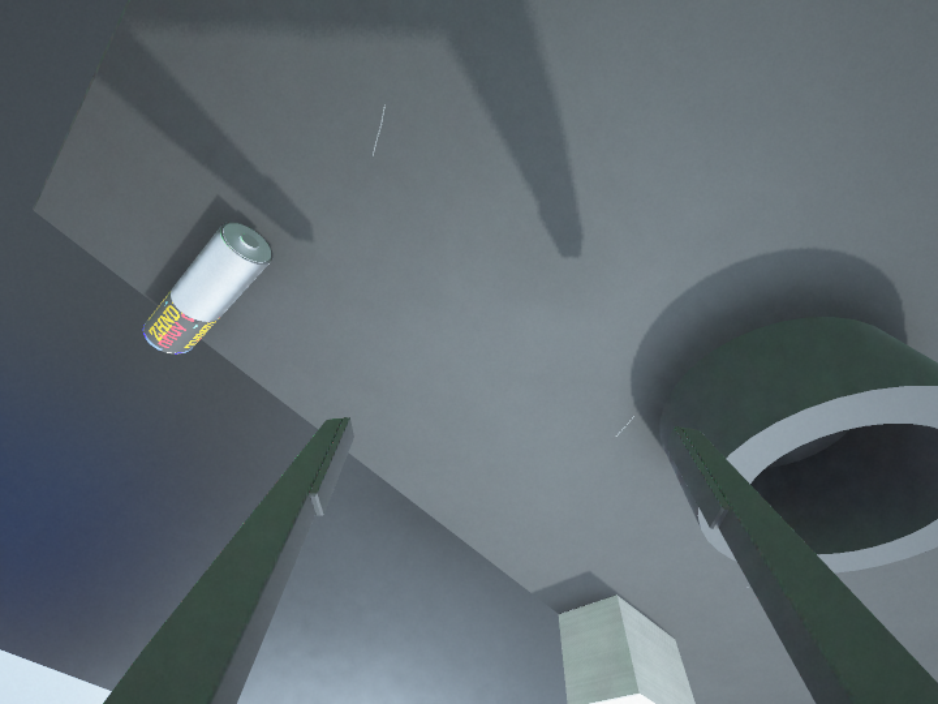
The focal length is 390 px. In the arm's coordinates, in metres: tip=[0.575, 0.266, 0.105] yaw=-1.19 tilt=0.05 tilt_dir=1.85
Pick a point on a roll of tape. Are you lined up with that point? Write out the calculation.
Roll of tape: at (808, 399)
Going straight down, the gripper lands at: (508, 328)
Gap right in the picture ≈ 0.101 m
Gap up in the picture ≈ 0.002 m
Picture right, in the arm's axes = (cos(yaw), sin(yaw)) = (cos(-1.19), sin(-1.19)) = (0.372, -0.928)
Picture up, in the arm's axes = (-sin(yaw), cos(yaw)) = (0.928, 0.372)
Move = gap right × picture right + gap up × picture up = 0.101 × (0.372, -0.928) + 0.002 × (0.928, 0.372) = (0.039, -0.093) m
Goal = tip + move = (0.575, 0.266) + (0.039, -0.093) = (0.614, 0.173) m
Length of the move = √(0.039² + (-0.093)²) = 0.101 m
Lined up (within 0.02 m)? 0.101 ≥ 0.02, so no
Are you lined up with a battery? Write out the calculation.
Battery: at (207, 288)
Going straight down, the gripper lands at: (508, 328)
Gap right in the picture ≈ -0.123 m
Gap up in the picture ≈ 0.023 m
Picture right, in the arm's axes = (cos(yaw), sin(yaw)) = (cos(-1.19), sin(-1.19)) = (0.372, -0.928)
Picture up, in the arm's axes = (-sin(yaw), cos(yaw)) = (0.928, 0.372)
Move = gap right × picture right + gap up × picture up = -0.123 × (0.372, -0.928) + 0.023 × (0.928, 0.372) = (-0.024, 0.123) m
Goal = tip + move = (0.575, 0.266) + (-0.024, 0.123) = (0.551, 0.389) m
Length of the move = √((-0.024)² + 0.123²) = 0.125 m
Lined up (within 0.02 m)? 0.125 ≥ 0.02, so no
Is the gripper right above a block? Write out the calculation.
Block: at (619, 657)
Going straight down, the gripper lands at: (508, 328)
Gap right in the picture ≈ 0.087 m
Gap up in the picture ≈ -0.224 m
Picture right, in the arm's axes = (cos(yaw), sin(yaw)) = (cos(-1.19), sin(-1.19)) = (0.372, -0.928)
Picture up, in the arm's axes = (-sin(yaw), cos(yaw)) = (0.928, 0.372)
Move = gap right × picture right + gap up × picture up = 0.087 × (0.372, -0.928) + (-0.224) × (0.928, 0.372) = (-0.176, -0.164) m
Goal = tip + move = (0.575, 0.266) + (-0.176, -0.164) = (0.399, 0.102) m
Length of the move = √((-0.176)² + (-0.164)²) = 0.241 m
Lined up (within 0.02 m)? 0.241 ≥ 0.02, so no
